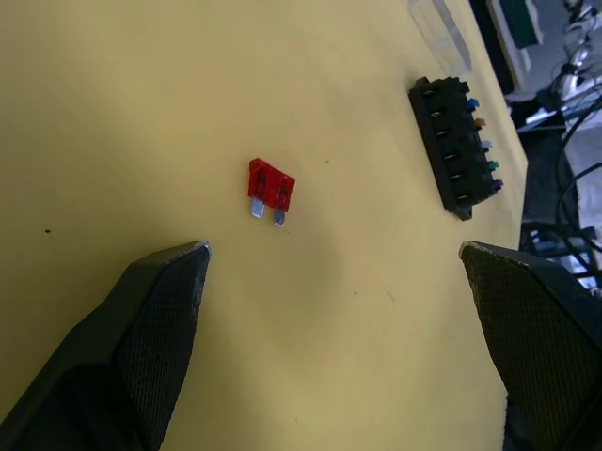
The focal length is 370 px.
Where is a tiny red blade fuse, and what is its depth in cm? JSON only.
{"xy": [270, 185], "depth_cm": 12.3}
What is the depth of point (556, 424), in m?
0.06
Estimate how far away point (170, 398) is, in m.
0.07
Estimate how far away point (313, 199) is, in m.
0.14
